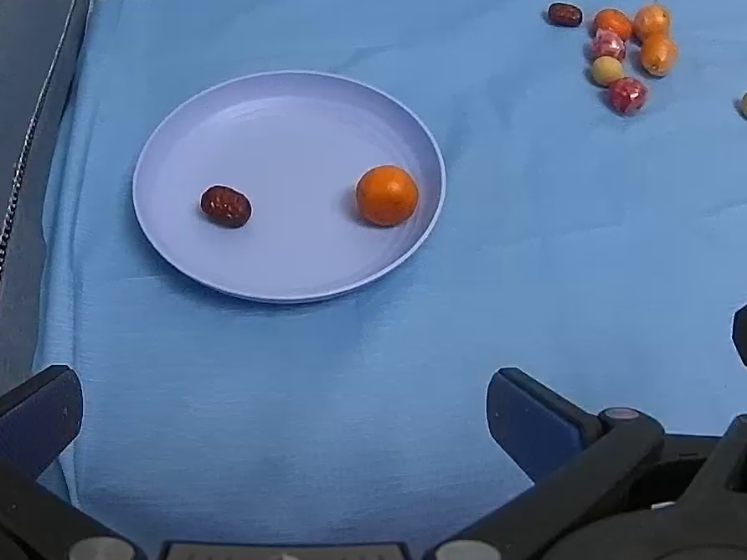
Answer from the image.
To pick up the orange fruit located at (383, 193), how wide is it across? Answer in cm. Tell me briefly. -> Best guess: 3.8 cm.
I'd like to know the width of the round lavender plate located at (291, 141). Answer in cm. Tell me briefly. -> About 19.9 cm, judging by the image.
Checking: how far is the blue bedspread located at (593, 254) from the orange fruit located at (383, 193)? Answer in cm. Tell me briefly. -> My estimate is 14.6 cm.
